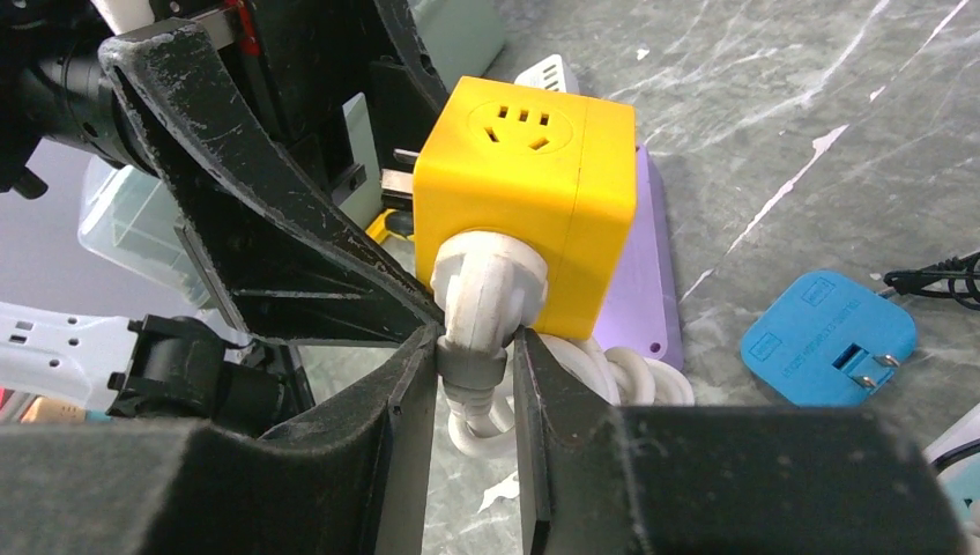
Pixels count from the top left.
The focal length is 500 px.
Q: Subtracting the camera distance of the plug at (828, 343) from that of the yellow cube socket, is the result negative or positive?
(a) negative
(b) positive
A: (a) negative
Q: After rotating the image 360 degrees, is the yellow cube socket on the left or right of the plug?
(a) left
(b) right
A: (a) left
Q: Wedging a spacer between the plug and the yellow cube socket, should it be placed just right or left of the yellow cube socket in the image?
(a) left
(b) right
A: (b) right
Q: Of the yellow cube socket and the plug, is the plug the one that isn't nearer the camera?
(a) yes
(b) no
A: (a) yes
